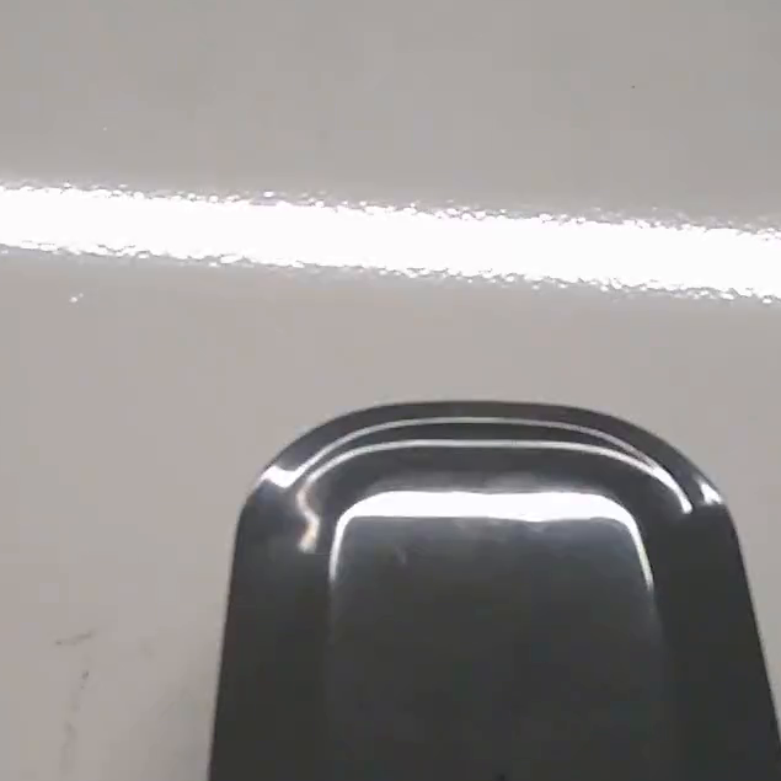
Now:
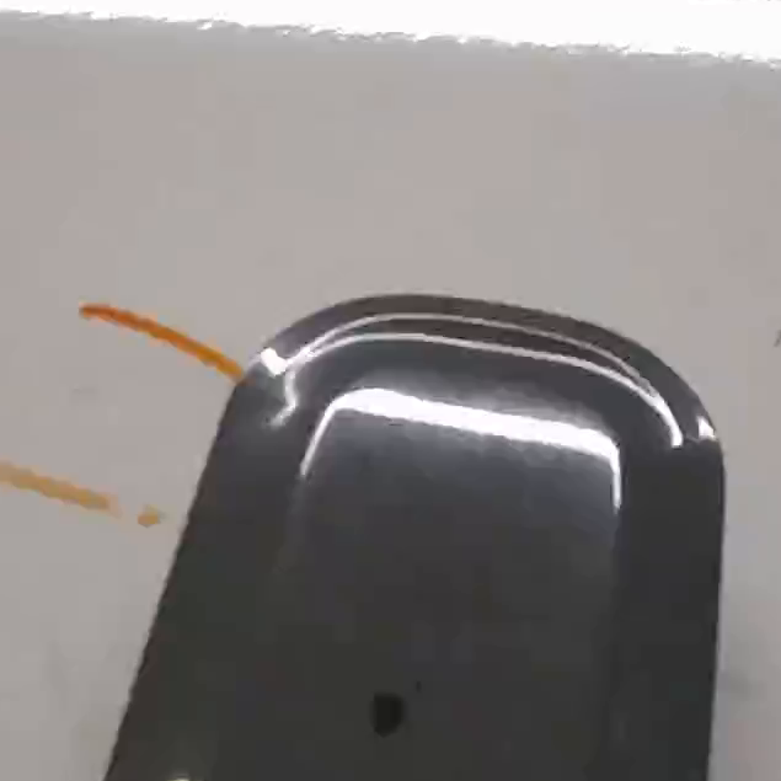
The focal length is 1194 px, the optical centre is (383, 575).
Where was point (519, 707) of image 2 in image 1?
moved
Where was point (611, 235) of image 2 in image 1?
[171, 506]
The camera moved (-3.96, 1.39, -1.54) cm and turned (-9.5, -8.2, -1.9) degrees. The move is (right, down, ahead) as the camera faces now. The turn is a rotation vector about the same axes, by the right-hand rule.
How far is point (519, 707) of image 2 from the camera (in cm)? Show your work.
In image 1: it moved, so can't triangulate
Depth by eye ≈ 11.2 cm
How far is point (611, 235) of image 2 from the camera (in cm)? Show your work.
In image 1: (171, 506)
Lens distortion: small
With the camera's turn undone = (171, 506) rotated by (9.5, 8.2, 1.9) degrees = (347, 302)
Parallax in x = 347 - 611 = -264 px
Pixels from centre = 347 - 383 = -36 px
Depth = (focal length × move right - pixels from centre × move ahead) / parallax = (1194 × (-3.96) - (-36) × (-1.54)) / (-264) = (-4728.24 - 55.44) / (-264) = -4783.68 / (-264) = 18.1 cm
